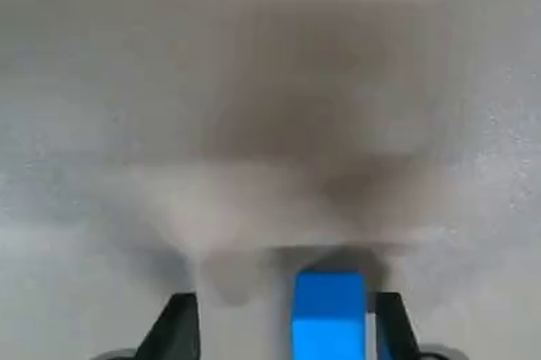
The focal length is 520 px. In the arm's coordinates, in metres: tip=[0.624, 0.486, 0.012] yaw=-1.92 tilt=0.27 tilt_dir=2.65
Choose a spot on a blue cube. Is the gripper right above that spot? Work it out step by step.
Blue cube: pixel (329, 320)
Where the gripper would land: (290, 310)
Offset right in the picture ≈ 0.013 m
Offset up in the picture ≈ 0.015 m
Picture right, in the arm's axes = (cos(yaw), sin(yaw)) = (cos(-1.92), sin(-1.92)) = (-0.342, -0.940)
Picture up, in the arm's axes = (-sin(yaw), cos(yaw)) = (0.940, -0.342)
Move = offset right × picture right + offset up × picture up = 0.013 × (-0.342, -0.940) + 0.015 × (0.940, -0.342) = (0.010, -0.017) m
Goal = tip + move = (0.624, 0.486) + (0.010, -0.017) = (0.634, 0.469) m
Distance to move = √(0.010² + (-0.017)²) = 0.01972 m
Lined up (within 0.02 m)? 0.01972 < 0.02, so yes
